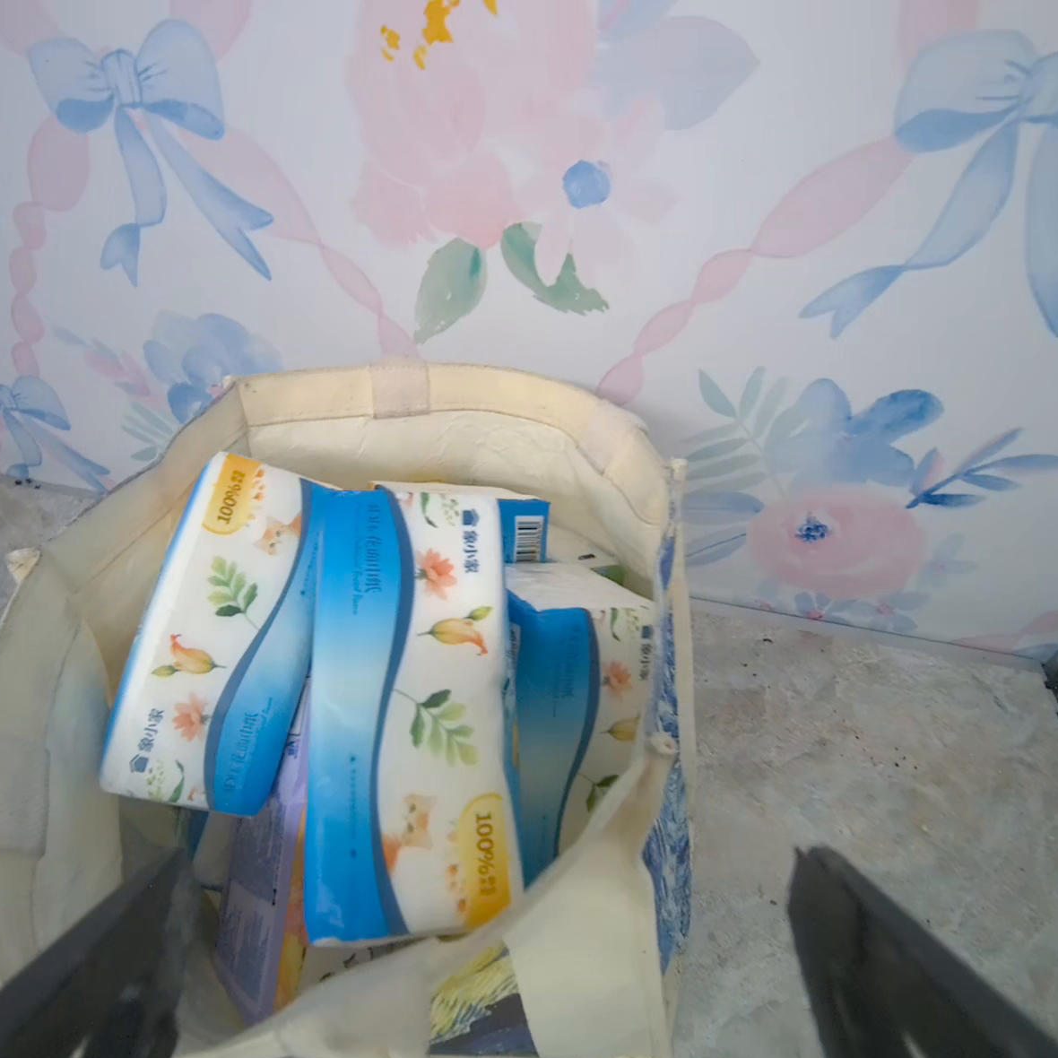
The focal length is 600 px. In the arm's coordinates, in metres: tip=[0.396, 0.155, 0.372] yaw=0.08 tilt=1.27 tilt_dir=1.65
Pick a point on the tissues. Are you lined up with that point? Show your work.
Tissues: pixel (402, 709)
Going straight down, the gripper lands: below the image
Gap right in the image ≈ -0.036 m
Gap up in the image ≈ 0.074 m
Image right, in the arm's axes = (cos(yaw), sin(yaw)) = (cos(0.08), sin(0.08)) = (0.997, 0.080)
Image up, in the arm's axes = (-sin(yaw), cos(yaw)) = (-0.080, 0.997)
Move = gap right × image right + gap up × image up = -0.036 × (0.997, 0.080) + 0.074 × (-0.080, 0.997) = (-0.042, 0.071) m
Target = tip + move = (0.396, 0.155) + (-0.042, 0.071) = (0.354, 0.226) m
Length of the move = √((-0.042)² + 0.071²) = 0.082 m
Lined up (within 0.02 m)? 0.082 ≥ 0.02, so no
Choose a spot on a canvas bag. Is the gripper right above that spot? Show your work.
Canvas bag: pixel (326, 410)
Going straight down, the gripper lands: below the image
Gap right in the image ≈ -0.112 m
Gap up in the image ≈ 0.281 m
Image right, in the arm's axes = (cos(yaw), sin(yaw)) = (cos(0.08), sin(0.08)) = (0.997, 0.080)
Image up, in the arm's axes = (-sin(yaw), cos(yaw)) = (-0.080, 0.997)
Move = gap right × image right + gap up × image up = -0.112 × (0.997, 0.080) + 0.281 × (-0.080, 0.997) = (-0.134, 0.271) m
Target = tip + move = (0.396, 0.155) + (-0.134, 0.271) = (0.262, 0.426) m
Length of the move = √((-0.134)² + 0.271²) = 0.302 m
Lined up (within 0.02 m)? 0.302 ≥ 0.02, so no
